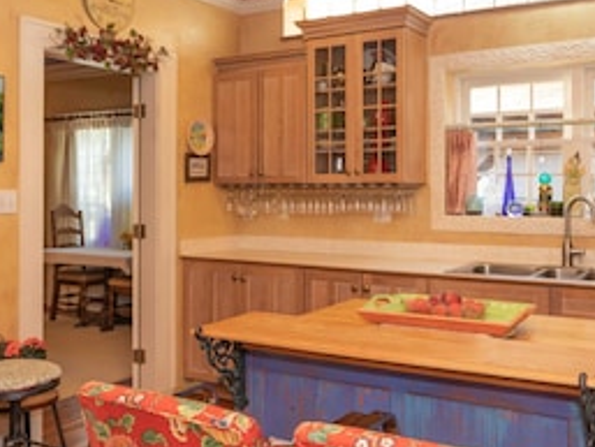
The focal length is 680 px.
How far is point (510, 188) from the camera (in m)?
4.168
